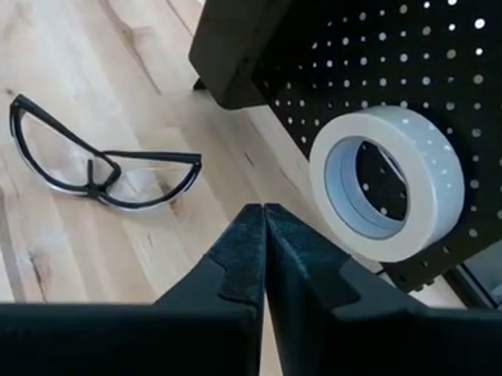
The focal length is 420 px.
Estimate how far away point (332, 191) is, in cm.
34.7
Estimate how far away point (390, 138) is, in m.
0.286
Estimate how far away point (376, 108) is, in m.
0.313
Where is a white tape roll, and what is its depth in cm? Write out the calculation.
Position in the image: (382, 238)
Edges: (353, 114), (421, 248)
Apparent span = √((421 − 353)² + (248 − 114)²) = 150 px
True span ≈ 10.5 cm
Distance = focal length × true span / apparent span = 420 × 10.5 / 150 = 29.4 cm
